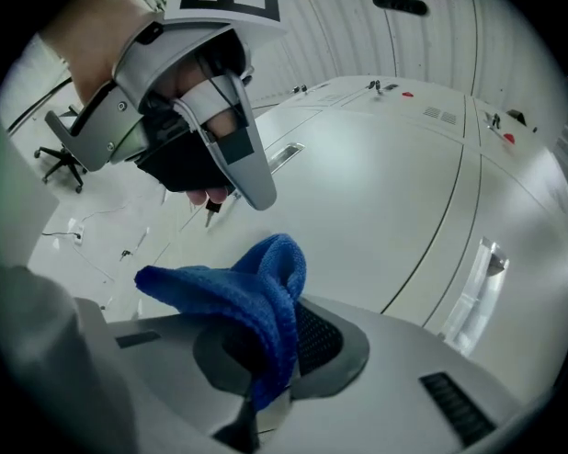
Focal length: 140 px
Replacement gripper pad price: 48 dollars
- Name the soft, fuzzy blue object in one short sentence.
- It is a blue cloth.
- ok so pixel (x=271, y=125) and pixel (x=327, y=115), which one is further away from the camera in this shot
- pixel (x=271, y=125)
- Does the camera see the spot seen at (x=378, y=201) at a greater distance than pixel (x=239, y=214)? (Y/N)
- N
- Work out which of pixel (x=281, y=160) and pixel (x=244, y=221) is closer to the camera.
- pixel (x=244, y=221)
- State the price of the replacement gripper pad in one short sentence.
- The replacement gripper pad costs 48 dollars.
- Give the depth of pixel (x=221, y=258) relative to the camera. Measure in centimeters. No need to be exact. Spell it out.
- seventeen centimetres
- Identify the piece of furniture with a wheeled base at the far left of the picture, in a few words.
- a black office chair
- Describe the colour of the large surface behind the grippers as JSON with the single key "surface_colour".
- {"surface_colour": "white"}
